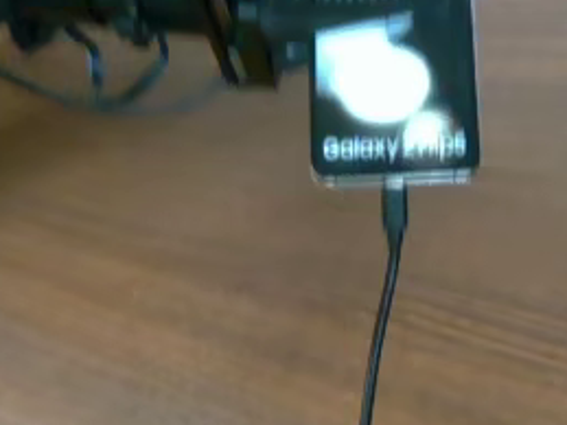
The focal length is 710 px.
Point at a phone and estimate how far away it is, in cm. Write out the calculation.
Position in the image: (397, 60)
Endpoints: (338, 26), (473, 26)
Size in the image = 473 − 338 = 135 px
True size ≈ 5.9 cm
Depth = focal length × true size ÷ size in the image = 710 × 5.9 ÷ 135 = 31.0 cm
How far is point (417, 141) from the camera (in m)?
0.300
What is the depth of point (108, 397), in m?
0.556
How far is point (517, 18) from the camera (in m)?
0.683
